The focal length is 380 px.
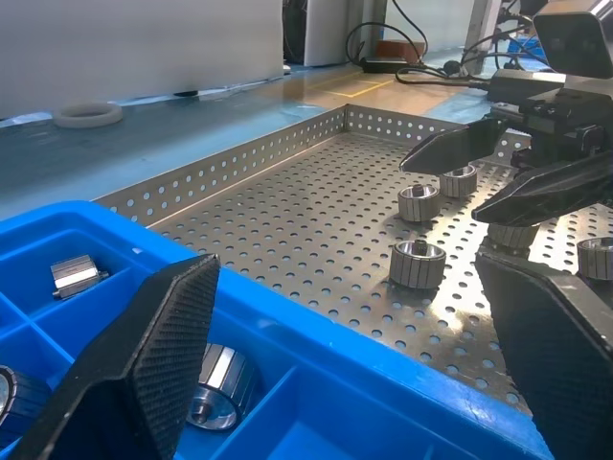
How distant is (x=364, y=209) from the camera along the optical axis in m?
0.355

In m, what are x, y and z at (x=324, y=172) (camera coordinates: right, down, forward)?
(0.021, -0.065, 0.426)

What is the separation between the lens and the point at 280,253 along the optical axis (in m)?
0.291

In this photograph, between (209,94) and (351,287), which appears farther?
(209,94)

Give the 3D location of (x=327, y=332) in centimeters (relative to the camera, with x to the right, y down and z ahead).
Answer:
(0.9, 4.1, 15.2)

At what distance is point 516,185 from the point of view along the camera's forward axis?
19.4 centimetres

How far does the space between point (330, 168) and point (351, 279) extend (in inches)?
8.12

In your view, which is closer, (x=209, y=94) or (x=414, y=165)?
(x=414, y=165)

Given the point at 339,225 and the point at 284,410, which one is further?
the point at 339,225

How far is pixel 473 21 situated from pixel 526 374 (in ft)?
3.374

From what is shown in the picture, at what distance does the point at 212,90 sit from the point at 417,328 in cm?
70.1

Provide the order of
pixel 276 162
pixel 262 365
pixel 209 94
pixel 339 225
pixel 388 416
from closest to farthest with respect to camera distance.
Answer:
pixel 388 416 < pixel 262 365 < pixel 339 225 < pixel 276 162 < pixel 209 94

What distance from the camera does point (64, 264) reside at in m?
0.212

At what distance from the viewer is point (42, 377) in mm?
172

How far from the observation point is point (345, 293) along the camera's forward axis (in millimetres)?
251

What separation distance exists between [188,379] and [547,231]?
336 mm

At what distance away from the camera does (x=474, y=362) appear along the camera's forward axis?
0.665ft

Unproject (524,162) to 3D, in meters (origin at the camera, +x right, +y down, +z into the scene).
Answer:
(0.149, -0.046, 0.253)

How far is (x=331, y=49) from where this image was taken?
1.052 m

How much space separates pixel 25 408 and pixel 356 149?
432mm

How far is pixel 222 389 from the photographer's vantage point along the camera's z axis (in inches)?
6.25

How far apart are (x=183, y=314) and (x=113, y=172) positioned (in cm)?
40.5

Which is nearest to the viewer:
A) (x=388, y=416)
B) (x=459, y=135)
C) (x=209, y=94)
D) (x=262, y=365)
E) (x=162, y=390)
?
(x=162, y=390)
